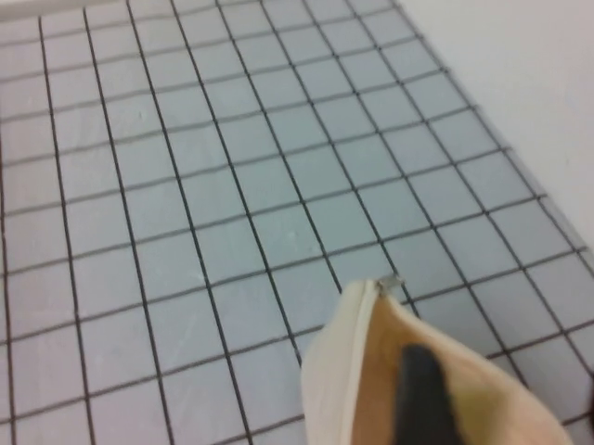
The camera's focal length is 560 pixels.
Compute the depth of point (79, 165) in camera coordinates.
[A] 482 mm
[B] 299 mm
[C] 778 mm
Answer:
[A]
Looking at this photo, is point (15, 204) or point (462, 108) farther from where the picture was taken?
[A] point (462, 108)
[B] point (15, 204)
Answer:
[A]
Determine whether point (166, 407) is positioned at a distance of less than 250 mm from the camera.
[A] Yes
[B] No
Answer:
[B]
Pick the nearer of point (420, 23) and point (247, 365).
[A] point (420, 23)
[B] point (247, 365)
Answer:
[B]
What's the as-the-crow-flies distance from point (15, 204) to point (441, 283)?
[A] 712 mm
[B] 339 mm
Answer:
[B]
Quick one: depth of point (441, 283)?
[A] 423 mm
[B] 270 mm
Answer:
[A]
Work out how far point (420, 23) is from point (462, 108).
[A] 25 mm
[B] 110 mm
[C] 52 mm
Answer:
[B]
